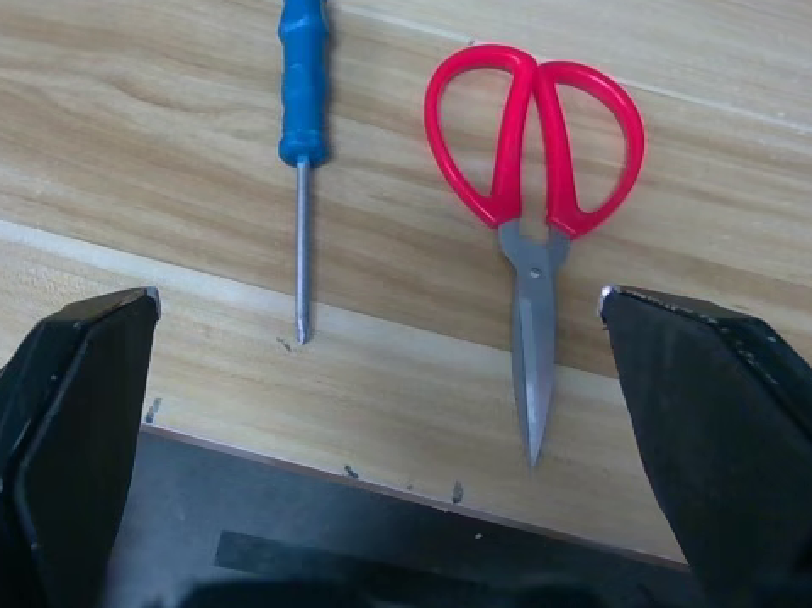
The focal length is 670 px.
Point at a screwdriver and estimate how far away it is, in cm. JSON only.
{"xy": [304, 27], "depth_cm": 26.7}
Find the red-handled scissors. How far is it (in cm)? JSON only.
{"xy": [534, 258], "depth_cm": 24.2}
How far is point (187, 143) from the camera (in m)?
0.260
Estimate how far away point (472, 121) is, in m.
0.275
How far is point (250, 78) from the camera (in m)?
0.276
